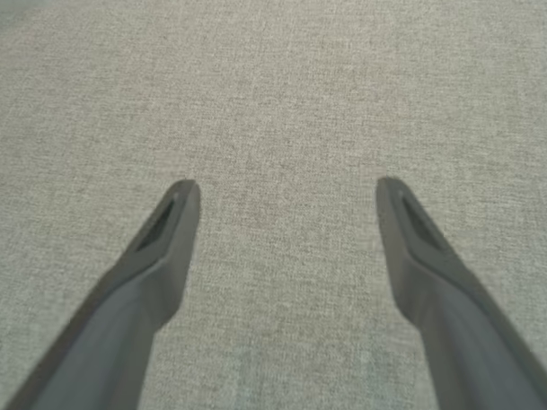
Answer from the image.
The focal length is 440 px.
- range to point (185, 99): 9 in
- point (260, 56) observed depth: 10 in
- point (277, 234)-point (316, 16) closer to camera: point (277, 234)
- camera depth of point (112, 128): 9 in
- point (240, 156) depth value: 8 in
